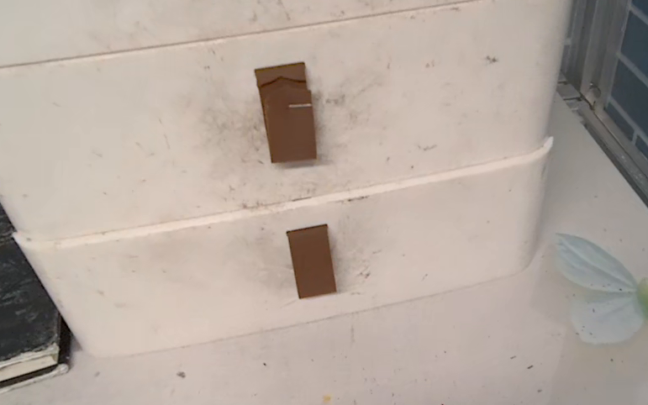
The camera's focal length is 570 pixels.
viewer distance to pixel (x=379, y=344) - 11.9 inches.
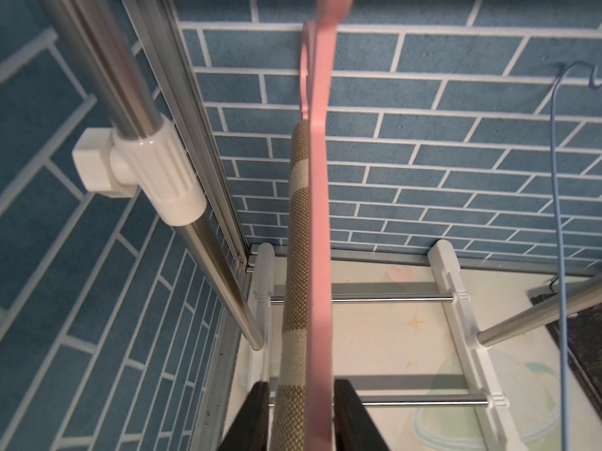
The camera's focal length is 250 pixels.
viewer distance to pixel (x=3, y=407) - 6.0 inches.
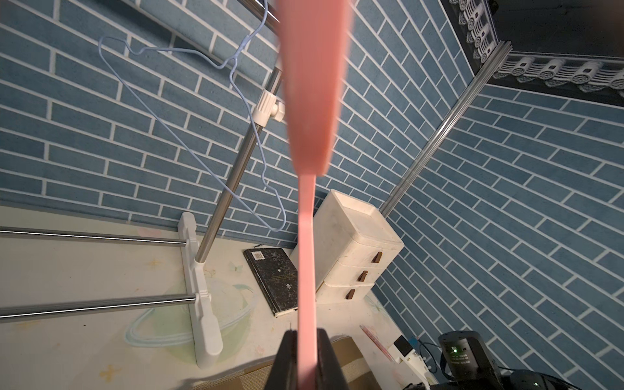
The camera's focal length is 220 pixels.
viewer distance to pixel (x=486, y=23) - 26.3 inches.
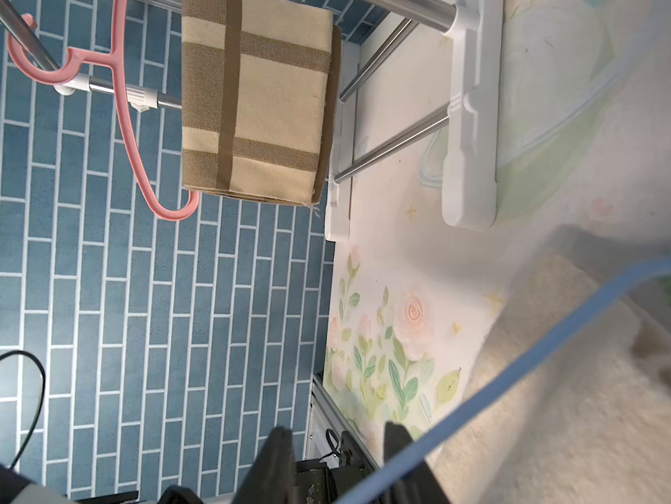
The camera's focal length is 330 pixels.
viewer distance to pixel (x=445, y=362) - 14.7 inches.
